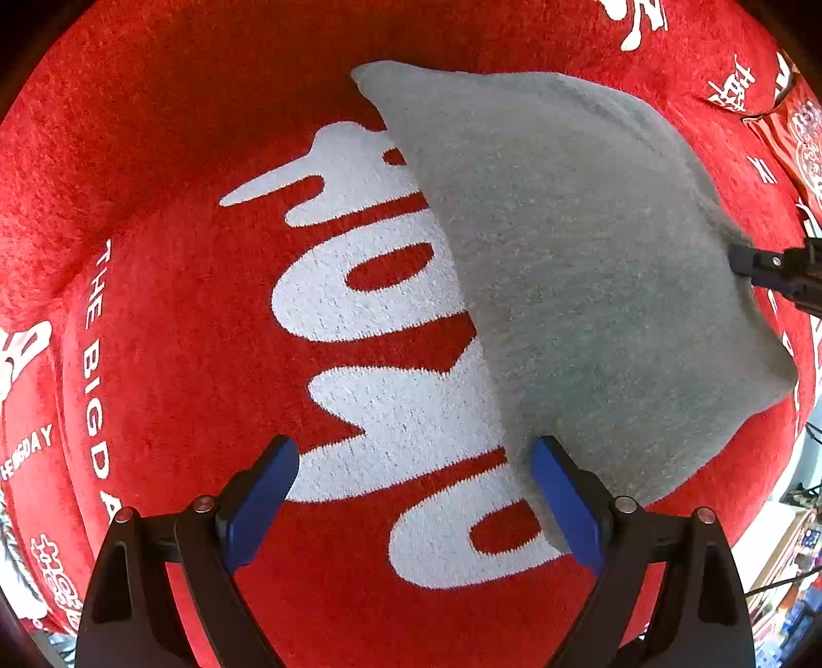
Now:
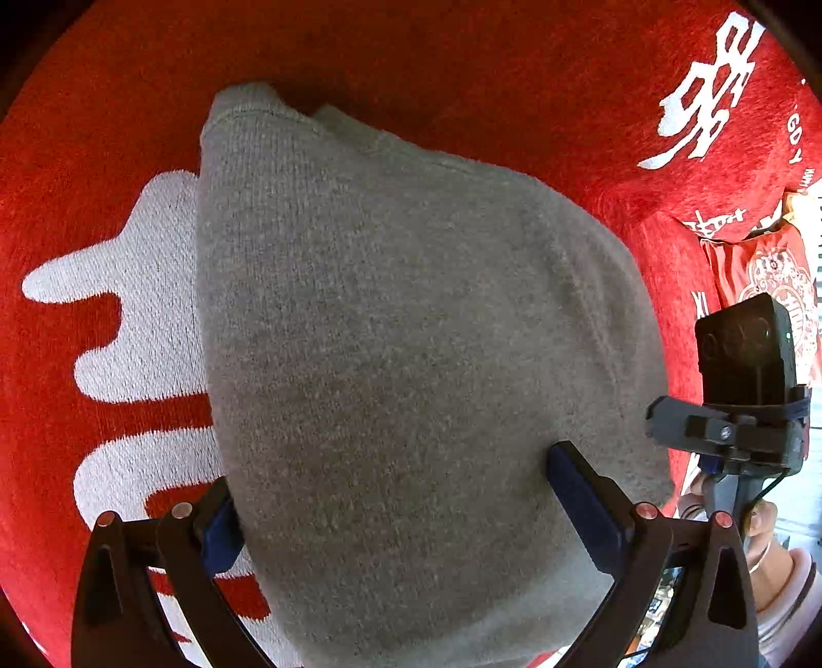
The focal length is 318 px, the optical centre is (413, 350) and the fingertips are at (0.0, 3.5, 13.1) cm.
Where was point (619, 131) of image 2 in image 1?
[586, 28]
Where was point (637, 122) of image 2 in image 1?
[591, 17]
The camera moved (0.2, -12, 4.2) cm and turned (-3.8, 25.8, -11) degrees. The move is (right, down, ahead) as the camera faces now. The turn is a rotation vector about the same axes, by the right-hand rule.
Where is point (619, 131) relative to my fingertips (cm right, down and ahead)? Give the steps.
Same point in image 1: (586, 28)
Lens distortion: too large to triangulate
Estimated depth ≈ 12.9 cm
Right of the camera ≈ 12.7 cm
Down from the camera ≈ -13.5 cm
From the fingertips = (right, down, depth) − fingertips = (12.7, -13.5, 12.9) − (0.0, 3.5, 13.1) = (12.7, -17.0, -0.2) cm
Between the fingers? no
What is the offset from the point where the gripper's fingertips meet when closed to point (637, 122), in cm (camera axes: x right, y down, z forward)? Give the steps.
Same point in image 1: (591, 17)
Lens distortion: too large to triangulate
Estimated depth ≈ 11.5 cm
Right of the camera ≈ 13.3 cm
Down from the camera ≈ -13.5 cm
From the fingertips = (right, down, depth) − fingertips = (13.3, -13.5, 11.5) − (0.0, 3.5, 13.1) = (13.3, -17.0, -1.6) cm
Between the fingers? no
